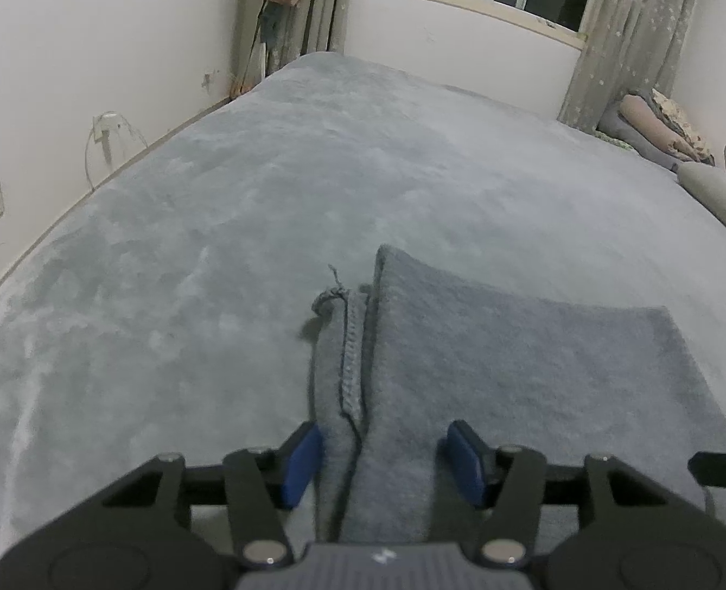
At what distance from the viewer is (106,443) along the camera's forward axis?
13.4cm

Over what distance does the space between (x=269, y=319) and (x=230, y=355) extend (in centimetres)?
3.3

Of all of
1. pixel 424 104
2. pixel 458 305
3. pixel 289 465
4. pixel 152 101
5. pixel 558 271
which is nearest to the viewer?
pixel 289 465

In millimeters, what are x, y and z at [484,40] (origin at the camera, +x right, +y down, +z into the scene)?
(669, -1488, 1919)

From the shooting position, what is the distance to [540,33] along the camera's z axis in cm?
185.9

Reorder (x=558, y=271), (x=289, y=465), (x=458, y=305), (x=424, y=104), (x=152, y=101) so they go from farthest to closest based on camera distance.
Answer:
(x=152, y=101)
(x=424, y=104)
(x=558, y=271)
(x=458, y=305)
(x=289, y=465)

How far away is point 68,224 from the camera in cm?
24.2

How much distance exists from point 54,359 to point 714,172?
5.376 feet

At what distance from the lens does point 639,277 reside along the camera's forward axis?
14.79 inches

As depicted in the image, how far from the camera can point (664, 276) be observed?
0.40 m

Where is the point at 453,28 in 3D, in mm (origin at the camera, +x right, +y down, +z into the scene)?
(486, -1535, 1898)

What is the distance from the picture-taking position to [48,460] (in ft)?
0.38

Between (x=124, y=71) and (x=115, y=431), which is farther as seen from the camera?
(x=124, y=71)

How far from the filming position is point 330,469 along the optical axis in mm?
130

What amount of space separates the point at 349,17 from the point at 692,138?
196.6cm

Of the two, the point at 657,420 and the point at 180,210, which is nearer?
the point at 657,420

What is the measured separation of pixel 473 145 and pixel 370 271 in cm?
44.1

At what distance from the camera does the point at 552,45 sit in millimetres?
1880

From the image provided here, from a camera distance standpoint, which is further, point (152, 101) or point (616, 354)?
point (152, 101)

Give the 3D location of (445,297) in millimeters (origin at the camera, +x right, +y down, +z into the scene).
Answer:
(44, 1, 212)

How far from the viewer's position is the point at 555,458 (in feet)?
0.47

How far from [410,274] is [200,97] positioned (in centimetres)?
189.1

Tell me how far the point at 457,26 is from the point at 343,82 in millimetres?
1586
